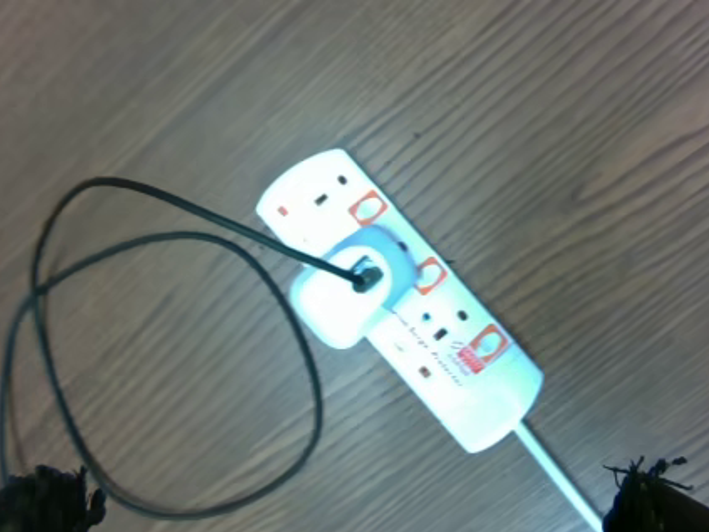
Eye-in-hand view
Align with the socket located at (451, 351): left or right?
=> right
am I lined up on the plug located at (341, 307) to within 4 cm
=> no
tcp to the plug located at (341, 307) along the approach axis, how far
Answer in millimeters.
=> 201 mm
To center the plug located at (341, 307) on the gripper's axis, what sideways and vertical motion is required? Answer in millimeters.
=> left by 7 mm, down by 58 mm
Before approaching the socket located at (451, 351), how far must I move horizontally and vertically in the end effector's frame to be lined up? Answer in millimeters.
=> right by 58 mm, down by 92 mm
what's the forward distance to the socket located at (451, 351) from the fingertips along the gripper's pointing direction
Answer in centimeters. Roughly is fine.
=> 21 cm
